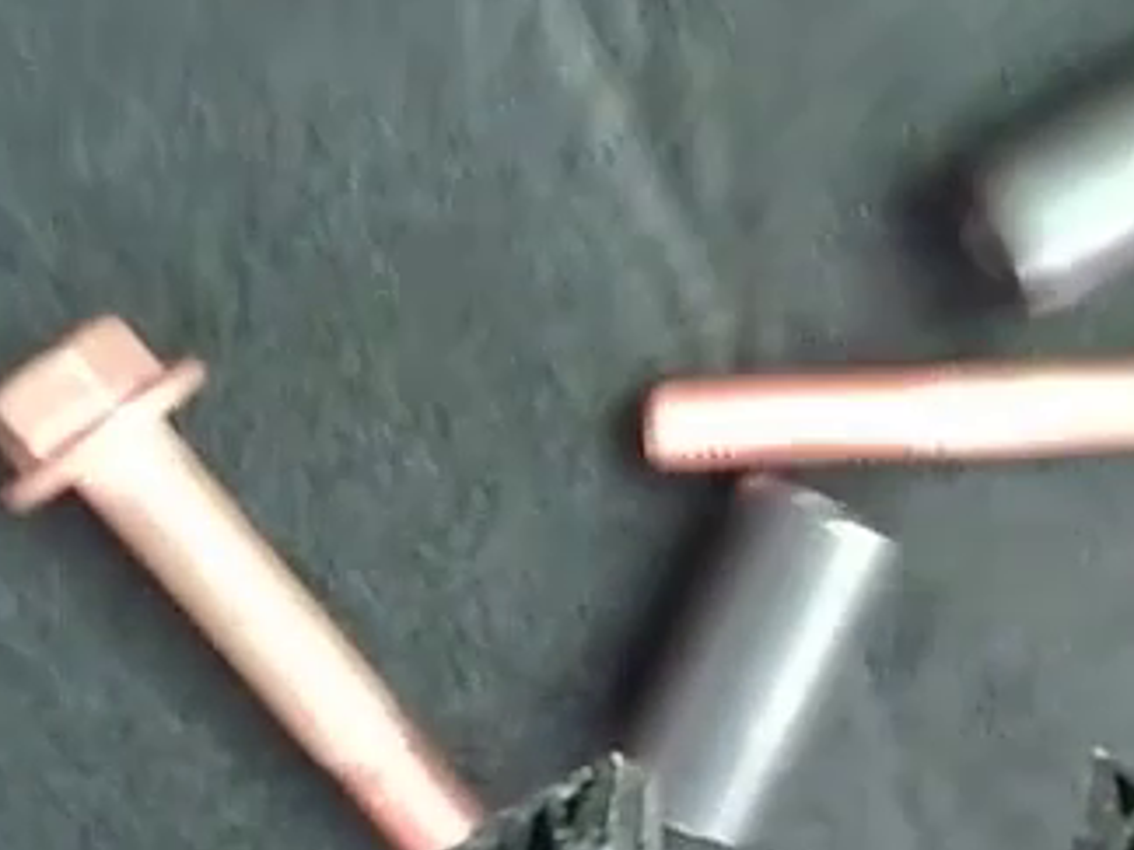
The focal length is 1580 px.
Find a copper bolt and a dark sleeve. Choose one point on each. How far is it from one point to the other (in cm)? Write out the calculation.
Copper bolt: pixel (225, 582), depth ≈ 16.6 cm
Dark sleeve: pixel (764, 659), depth ≈ 17.8 cm
Difference across the image ≈ 5.7 cm
Depth difference = 17.8 - 16.6 = 1.2 cm
Distance = sqrt(difference across the image^2 + depth difference^2) = sqrt(5.7^2 + 1.2^2) = 5.8 cm
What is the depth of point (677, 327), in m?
0.186
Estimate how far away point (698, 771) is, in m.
0.178
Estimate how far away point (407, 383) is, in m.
0.181
